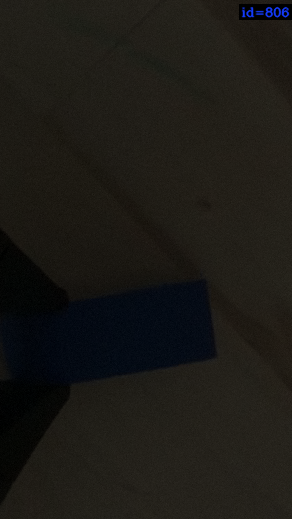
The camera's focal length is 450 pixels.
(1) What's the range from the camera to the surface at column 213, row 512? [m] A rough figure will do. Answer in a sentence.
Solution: Relative to the camera, the surface at column 213, row 512 sits at a depth of 0.09 m.
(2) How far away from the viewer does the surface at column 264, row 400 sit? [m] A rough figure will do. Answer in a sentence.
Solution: From the lens, the surface at column 264, row 400 is about 0.10 m away.
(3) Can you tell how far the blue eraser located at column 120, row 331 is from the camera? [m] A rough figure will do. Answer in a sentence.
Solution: Relative to the camera, the blue eraser located at column 120, row 331 sits at a depth of 0.09 m.
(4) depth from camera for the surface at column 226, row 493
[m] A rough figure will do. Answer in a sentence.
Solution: By my estimate, the surface at column 226, row 493 is 0.10 m from the camera.
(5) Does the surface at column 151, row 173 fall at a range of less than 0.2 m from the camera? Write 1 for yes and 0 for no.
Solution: 1
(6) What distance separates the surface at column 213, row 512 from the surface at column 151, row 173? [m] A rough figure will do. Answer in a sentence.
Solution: distance from the surface at column 213, row 512 to the surface at column 151, row 173 is roughly 0.08 m
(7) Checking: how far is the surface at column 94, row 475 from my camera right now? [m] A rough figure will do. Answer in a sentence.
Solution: The distance from the camera to the surface at column 94, row 475 is 0.09 m.
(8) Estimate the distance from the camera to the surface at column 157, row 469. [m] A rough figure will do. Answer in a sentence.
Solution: The distance from the camera to the surface at column 157, row 469 is 0.09 m.
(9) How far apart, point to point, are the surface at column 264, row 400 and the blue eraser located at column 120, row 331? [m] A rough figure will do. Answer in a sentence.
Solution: The Euclidean distance from the surface at column 264, row 400 to the blue eraser located at column 120, row 331 measures 0.04 m.
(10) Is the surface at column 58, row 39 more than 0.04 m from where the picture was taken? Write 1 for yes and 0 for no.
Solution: 1
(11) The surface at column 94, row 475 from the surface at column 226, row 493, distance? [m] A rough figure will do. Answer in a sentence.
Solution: The 3D distance between the surface at column 94, row 475 and the surface at column 226, row 493 comes to 0.03 m.
